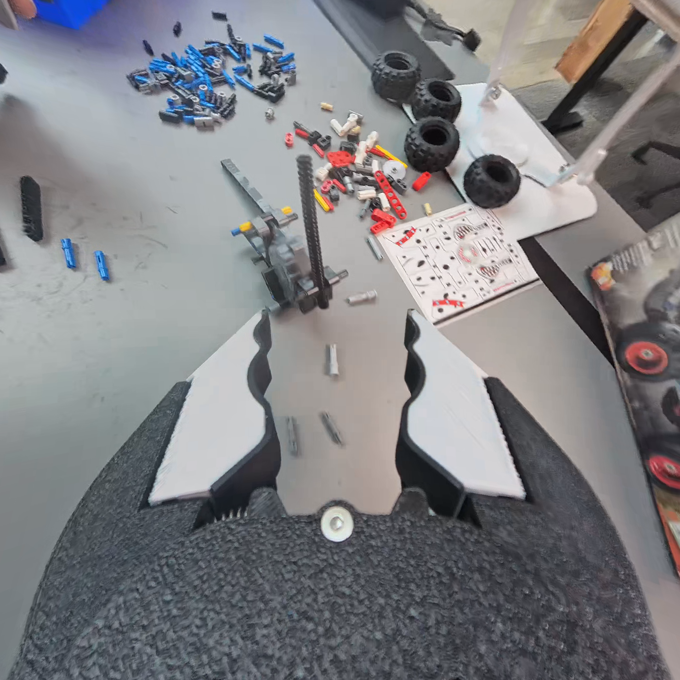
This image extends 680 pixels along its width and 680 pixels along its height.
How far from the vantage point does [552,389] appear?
0.791 feet

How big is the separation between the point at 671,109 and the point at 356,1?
2.906 meters

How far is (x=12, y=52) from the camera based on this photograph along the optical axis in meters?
0.265

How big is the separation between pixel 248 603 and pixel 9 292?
0.272 metres

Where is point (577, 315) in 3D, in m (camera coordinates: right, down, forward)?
(0.227, -0.024, 0.273)

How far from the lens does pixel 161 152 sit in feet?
0.841

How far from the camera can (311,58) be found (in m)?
0.339

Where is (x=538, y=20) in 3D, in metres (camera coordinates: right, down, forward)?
(1.402, -2.264, 2.018)

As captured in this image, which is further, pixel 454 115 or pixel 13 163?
pixel 454 115

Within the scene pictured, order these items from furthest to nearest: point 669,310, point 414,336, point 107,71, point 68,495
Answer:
point 107,71 > point 669,310 > point 68,495 > point 414,336

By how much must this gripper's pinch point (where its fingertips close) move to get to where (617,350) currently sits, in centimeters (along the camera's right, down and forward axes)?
(24.5, 2.3, 10.0)

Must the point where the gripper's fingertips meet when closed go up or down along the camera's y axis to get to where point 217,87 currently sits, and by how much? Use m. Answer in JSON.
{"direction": "up", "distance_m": 0.247}

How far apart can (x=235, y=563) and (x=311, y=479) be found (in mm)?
152

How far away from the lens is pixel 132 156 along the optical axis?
0.250 meters

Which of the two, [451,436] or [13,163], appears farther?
[13,163]

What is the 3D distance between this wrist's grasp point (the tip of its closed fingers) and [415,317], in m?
0.043

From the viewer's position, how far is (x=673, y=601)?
199 millimetres

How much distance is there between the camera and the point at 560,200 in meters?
0.320

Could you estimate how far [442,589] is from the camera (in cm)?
4.4

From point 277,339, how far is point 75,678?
0.610 ft

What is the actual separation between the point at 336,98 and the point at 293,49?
0.295 ft

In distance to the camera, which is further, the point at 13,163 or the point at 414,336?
the point at 13,163

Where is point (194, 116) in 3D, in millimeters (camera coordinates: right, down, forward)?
(-137, -211, 270)

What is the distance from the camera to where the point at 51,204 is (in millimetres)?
222

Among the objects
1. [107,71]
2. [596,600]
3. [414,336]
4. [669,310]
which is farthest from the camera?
[107,71]

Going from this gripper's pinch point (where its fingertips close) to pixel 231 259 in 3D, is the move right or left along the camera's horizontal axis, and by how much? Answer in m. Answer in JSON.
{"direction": "left", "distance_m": 0.088}

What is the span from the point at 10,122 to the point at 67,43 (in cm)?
11.5
